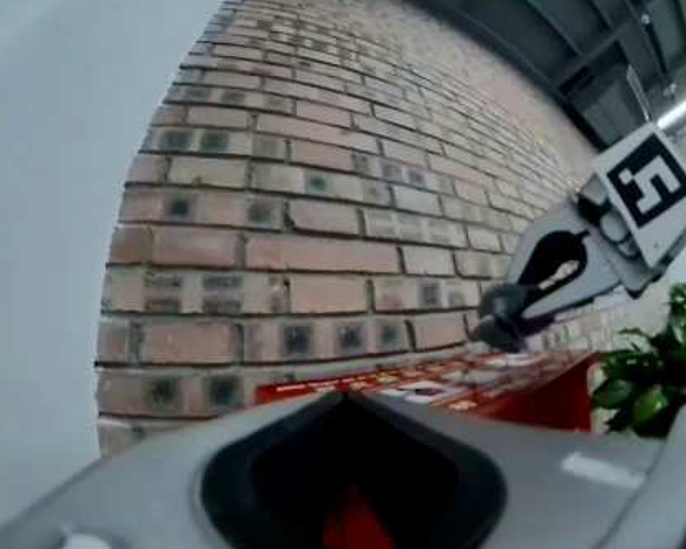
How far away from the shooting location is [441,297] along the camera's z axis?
41.6cm

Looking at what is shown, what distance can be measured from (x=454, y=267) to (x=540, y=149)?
39.43 inches

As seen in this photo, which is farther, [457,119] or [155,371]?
[457,119]

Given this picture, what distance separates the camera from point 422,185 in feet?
1.58

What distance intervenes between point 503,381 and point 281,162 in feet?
1.35

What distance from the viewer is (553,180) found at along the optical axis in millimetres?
848

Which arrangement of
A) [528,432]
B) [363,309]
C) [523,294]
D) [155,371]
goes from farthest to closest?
[363,309], [155,371], [523,294], [528,432]

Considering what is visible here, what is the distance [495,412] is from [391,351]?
0.695ft

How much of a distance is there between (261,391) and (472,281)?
0.42 meters

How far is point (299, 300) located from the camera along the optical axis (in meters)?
0.32

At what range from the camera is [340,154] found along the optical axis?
423 mm

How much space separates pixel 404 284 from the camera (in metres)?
0.39

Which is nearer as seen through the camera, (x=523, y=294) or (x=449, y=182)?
(x=523, y=294)

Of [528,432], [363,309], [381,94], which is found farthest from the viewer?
[381,94]

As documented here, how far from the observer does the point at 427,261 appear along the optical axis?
1.400 feet

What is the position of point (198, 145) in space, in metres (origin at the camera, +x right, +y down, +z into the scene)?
(-0.223, -0.202, 0.327)

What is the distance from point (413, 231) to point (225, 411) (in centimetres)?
39.6

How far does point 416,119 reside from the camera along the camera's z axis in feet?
1.81

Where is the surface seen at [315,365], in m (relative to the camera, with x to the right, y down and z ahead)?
(-0.034, 0.117, 0.309)

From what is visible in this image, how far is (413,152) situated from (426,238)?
0.21m

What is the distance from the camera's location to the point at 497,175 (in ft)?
2.05

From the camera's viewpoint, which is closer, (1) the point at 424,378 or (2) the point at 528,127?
(1) the point at 424,378

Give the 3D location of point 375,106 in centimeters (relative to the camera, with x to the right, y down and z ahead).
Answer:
(7.7, -38.7, 50.7)
